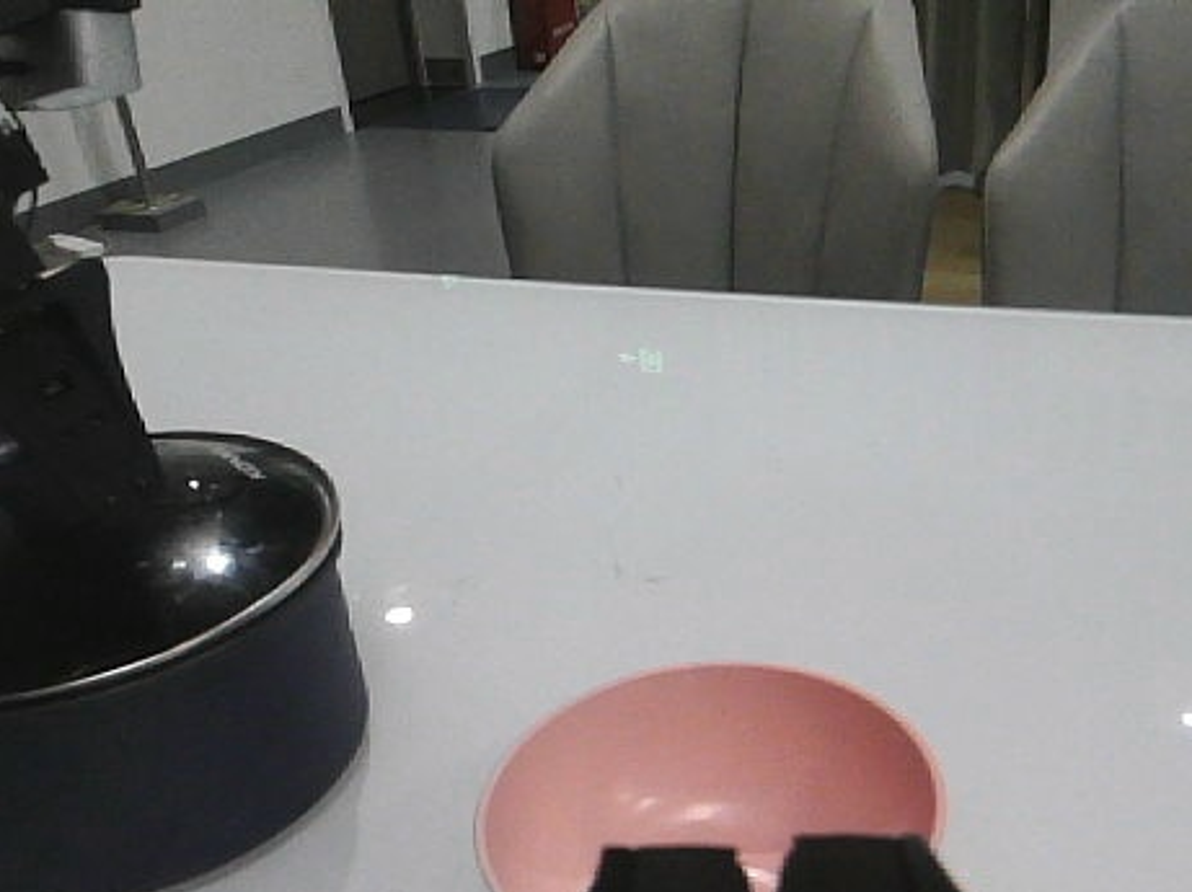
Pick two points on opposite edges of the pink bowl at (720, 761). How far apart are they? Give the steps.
True size: about 13.6 cm
Edge pixels: (477, 827), (937, 771)
Size in pixels = sqrt((937 - 477)^2 + (827 - 771)^2) = 463 px
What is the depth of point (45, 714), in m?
0.373
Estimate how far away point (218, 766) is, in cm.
41.5
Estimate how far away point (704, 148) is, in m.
1.363
